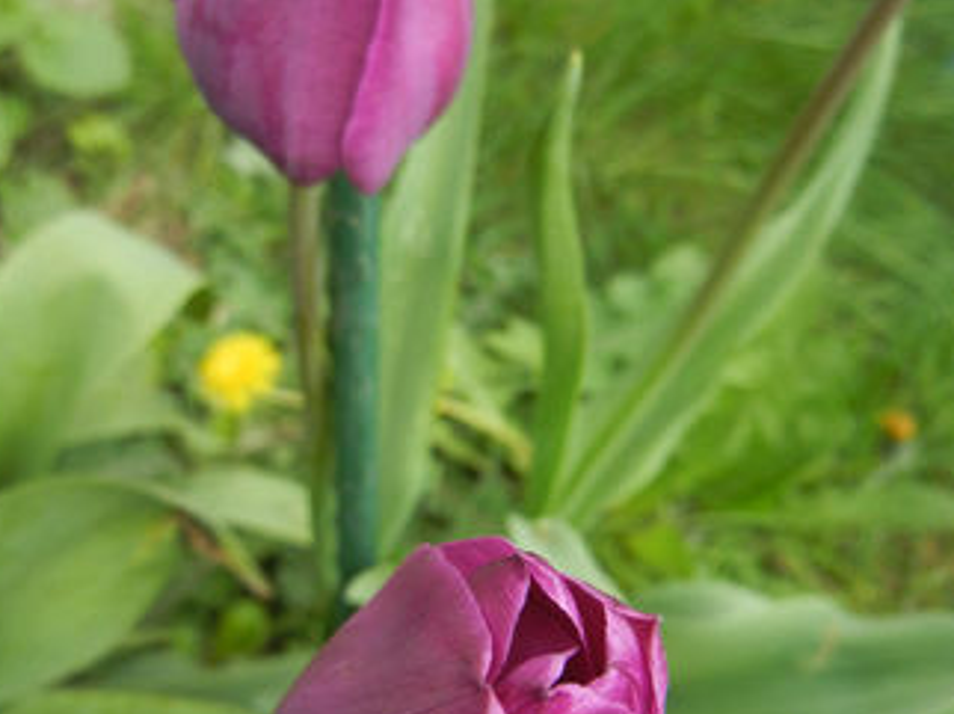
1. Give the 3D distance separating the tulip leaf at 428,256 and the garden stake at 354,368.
0.058m.
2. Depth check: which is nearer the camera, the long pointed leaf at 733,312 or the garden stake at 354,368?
The garden stake.
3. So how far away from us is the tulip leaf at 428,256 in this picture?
0.367m.
